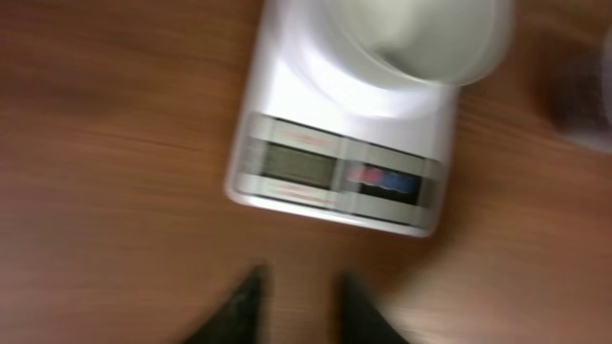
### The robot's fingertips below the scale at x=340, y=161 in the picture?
yes

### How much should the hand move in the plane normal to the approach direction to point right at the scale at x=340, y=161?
right: 0.026 meters; down: 0.020 meters

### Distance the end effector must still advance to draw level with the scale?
~0.137 meters

